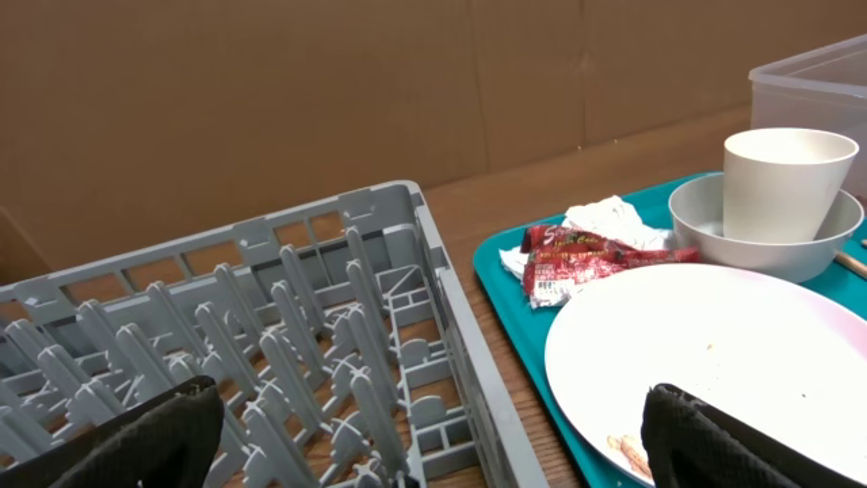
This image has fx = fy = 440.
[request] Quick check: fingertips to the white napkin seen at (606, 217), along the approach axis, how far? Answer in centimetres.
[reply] 30.8
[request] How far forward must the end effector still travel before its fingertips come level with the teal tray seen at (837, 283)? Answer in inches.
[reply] 7.7
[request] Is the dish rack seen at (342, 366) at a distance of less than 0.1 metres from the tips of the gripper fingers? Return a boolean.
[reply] False
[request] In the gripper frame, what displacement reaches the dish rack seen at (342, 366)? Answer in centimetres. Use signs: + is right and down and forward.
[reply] (-6.5, +14.3, +17.2)
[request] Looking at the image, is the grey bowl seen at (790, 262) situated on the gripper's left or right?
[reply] right
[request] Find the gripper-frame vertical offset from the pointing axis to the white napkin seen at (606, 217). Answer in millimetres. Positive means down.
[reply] +84
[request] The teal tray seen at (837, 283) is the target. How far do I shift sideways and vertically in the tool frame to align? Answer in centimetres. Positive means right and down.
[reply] (+28.7, +8.9)
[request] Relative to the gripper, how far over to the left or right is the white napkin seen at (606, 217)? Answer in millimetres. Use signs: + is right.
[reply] +159
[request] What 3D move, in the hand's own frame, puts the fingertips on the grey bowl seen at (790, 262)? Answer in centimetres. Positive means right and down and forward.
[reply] (+24.2, +6.8, +19.0)
